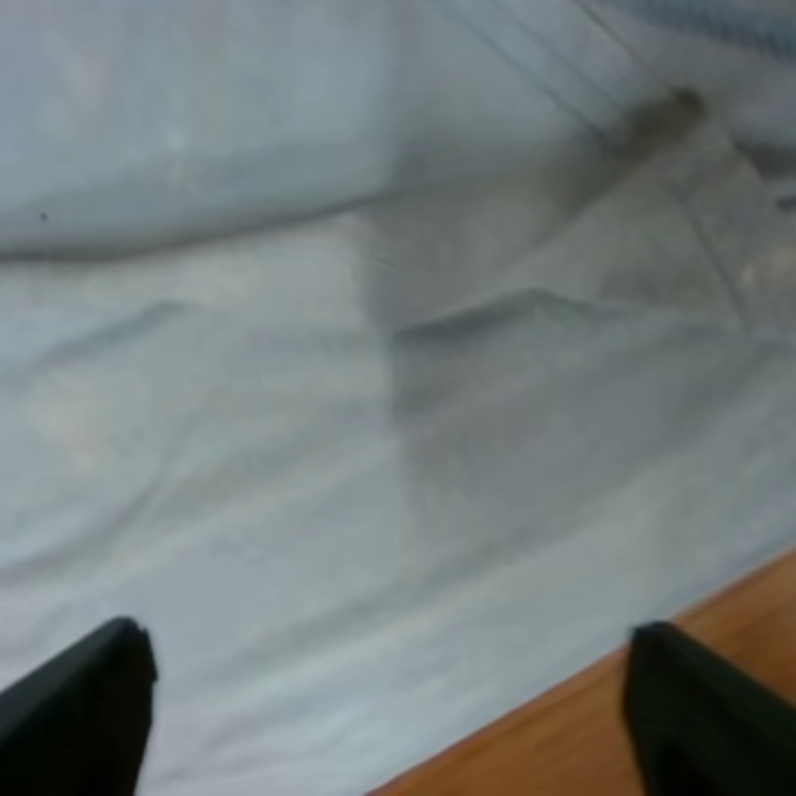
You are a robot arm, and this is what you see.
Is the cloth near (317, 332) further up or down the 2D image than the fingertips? In the 2D image, the cloth near (317, 332) appears further up.
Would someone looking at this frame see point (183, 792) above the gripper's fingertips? No.
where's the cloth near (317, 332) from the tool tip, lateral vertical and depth About 1.9cm to the left, 0.8cm up and 10.4cm forward.
